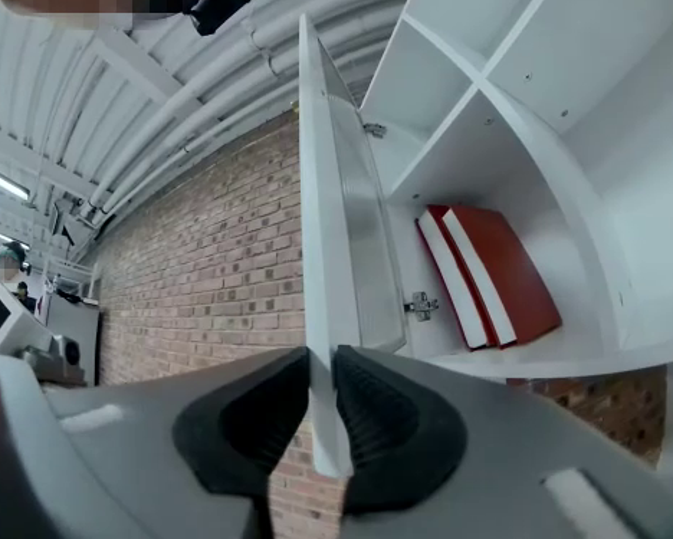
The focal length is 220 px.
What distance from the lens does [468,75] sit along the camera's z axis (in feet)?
0.62

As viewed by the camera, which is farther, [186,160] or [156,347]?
[186,160]

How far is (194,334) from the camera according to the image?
2.969 ft

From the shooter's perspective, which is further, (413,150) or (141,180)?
(141,180)

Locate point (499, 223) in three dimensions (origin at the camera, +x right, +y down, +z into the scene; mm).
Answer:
(327, -82, 373)

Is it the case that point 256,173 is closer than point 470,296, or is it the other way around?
point 470,296

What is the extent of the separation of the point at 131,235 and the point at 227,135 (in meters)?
1.41

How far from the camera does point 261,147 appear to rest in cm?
104.4

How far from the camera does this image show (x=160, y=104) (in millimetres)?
896

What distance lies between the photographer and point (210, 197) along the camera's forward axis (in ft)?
3.64

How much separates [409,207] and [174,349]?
123.8 cm

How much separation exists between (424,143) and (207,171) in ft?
4.39

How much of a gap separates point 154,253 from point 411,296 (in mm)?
1664

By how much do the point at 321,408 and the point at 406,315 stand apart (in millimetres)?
282

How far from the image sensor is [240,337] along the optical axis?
0.80 metres

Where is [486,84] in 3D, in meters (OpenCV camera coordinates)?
(0.182, -0.208, 0.170)

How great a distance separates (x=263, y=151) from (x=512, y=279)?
1.19 metres

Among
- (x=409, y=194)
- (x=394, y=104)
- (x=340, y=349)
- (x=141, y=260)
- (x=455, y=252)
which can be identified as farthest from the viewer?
(x=141, y=260)

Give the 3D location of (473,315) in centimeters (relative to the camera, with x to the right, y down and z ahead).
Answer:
(20.9, 7.5, 30.6)

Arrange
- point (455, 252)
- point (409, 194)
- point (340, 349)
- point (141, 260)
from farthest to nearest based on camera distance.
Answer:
point (141, 260) → point (409, 194) → point (455, 252) → point (340, 349)

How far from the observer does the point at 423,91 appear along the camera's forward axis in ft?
1.45

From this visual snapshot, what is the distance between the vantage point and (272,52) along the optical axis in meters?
0.72

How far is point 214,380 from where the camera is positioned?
7.1cm
